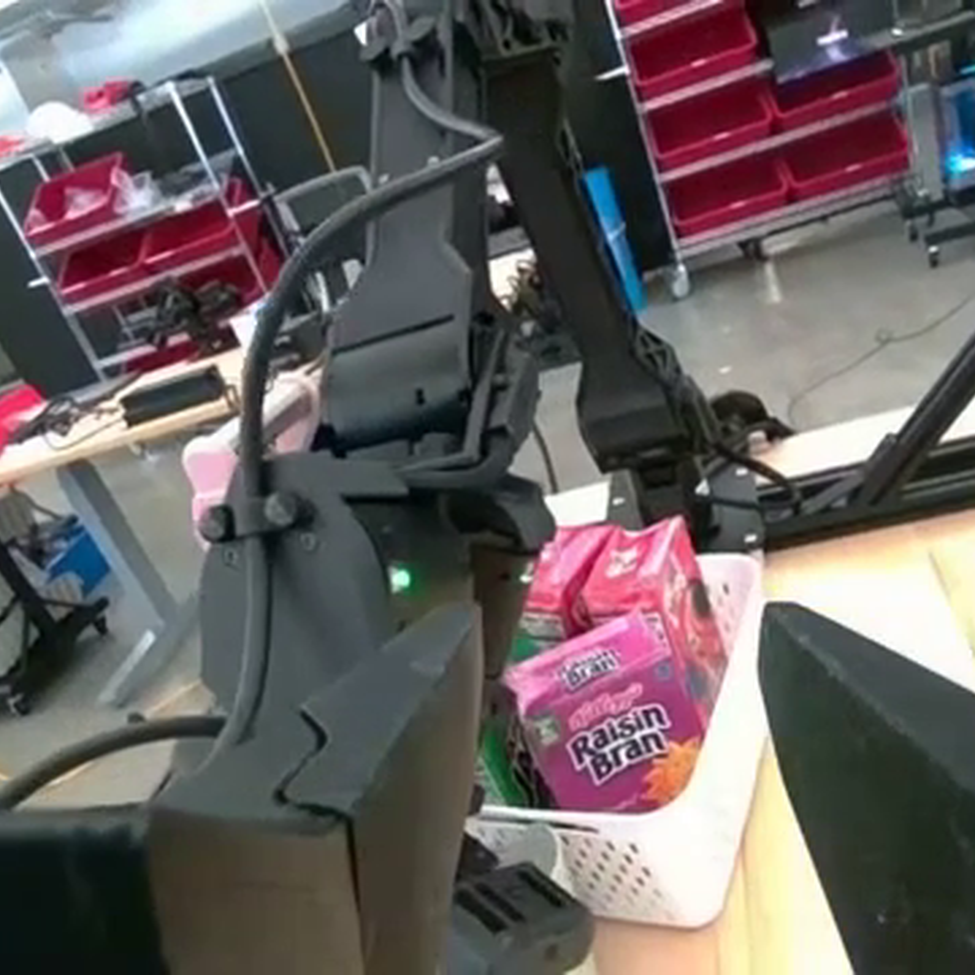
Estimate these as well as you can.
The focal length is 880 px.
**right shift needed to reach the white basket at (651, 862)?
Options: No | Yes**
Yes

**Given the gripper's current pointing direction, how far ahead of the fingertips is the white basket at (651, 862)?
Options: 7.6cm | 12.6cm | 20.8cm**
20.8cm

